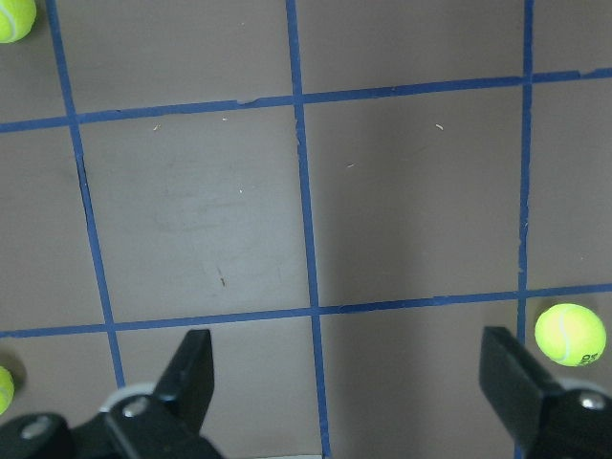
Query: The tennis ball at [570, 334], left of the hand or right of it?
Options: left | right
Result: right
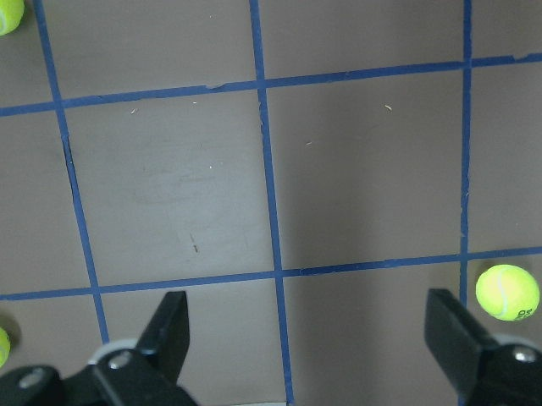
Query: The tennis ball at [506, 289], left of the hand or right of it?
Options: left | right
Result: right
